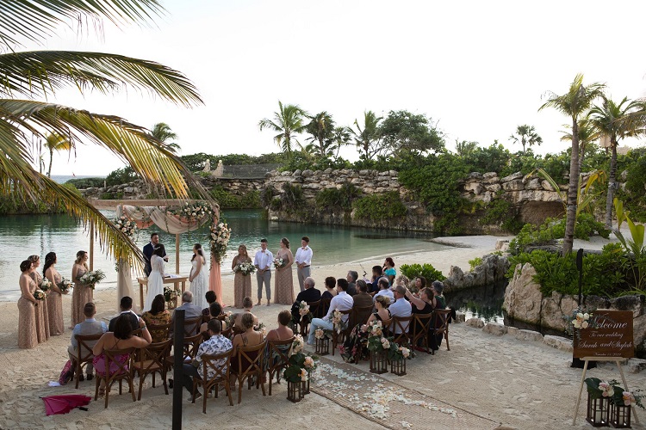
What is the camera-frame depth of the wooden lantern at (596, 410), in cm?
570.7
